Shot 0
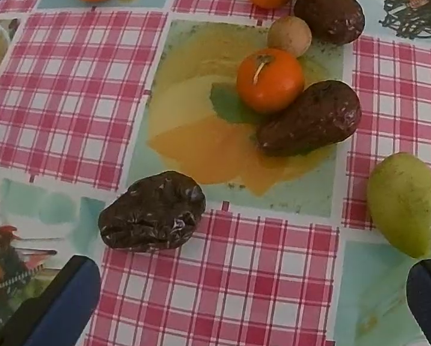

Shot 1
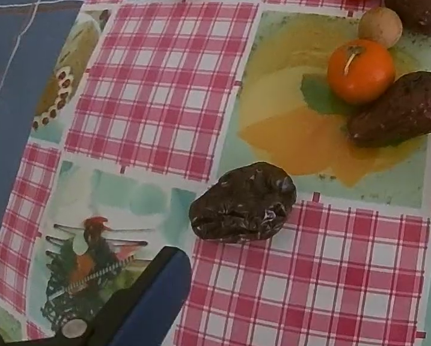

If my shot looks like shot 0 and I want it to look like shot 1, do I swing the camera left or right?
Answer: left
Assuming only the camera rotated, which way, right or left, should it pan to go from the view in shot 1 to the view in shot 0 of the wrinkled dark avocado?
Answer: right
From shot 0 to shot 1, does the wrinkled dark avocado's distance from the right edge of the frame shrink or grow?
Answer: shrink
